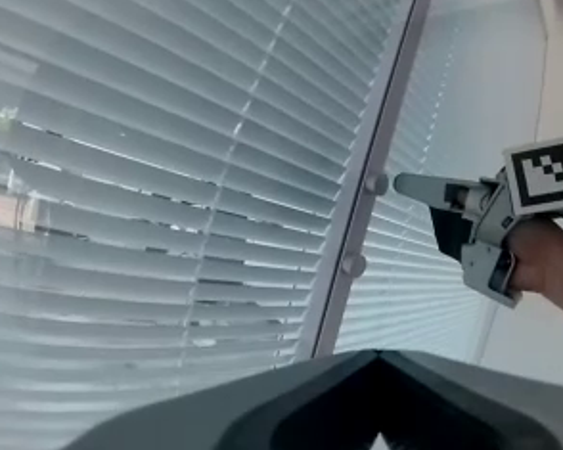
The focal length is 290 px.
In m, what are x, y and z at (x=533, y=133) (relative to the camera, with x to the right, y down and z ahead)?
(1.029, -0.387, 0.865)

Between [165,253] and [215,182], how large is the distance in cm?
7.8

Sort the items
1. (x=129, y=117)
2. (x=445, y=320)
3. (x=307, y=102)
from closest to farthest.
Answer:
1. (x=129, y=117)
2. (x=307, y=102)
3. (x=445, y=320)

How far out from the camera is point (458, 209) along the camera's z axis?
24.8cm

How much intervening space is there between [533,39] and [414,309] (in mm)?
1187

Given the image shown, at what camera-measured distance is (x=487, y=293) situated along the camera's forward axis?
225 mm

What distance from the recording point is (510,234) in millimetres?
207

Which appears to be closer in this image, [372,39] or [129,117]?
[129,117]

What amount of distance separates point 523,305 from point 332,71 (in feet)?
3.76

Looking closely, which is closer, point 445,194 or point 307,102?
point 445,194

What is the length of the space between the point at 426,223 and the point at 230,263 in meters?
0.38

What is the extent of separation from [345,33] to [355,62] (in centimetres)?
3.8

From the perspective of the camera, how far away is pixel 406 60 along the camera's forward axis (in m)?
0.37

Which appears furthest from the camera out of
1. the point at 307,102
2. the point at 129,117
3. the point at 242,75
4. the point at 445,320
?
the point at 445,320

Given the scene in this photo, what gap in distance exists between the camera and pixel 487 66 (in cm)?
53.3

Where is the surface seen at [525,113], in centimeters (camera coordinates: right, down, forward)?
(87.4, -41.5, 76.2)

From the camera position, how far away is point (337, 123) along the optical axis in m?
0.34

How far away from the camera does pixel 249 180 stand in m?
0.30

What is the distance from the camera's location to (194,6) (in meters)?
0.22

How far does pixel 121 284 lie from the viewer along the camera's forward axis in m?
0.25

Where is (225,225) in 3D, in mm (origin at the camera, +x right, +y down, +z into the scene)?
(-55, 0, 293)

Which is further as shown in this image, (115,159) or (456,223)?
(456,223)

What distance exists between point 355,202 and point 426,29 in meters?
0.33
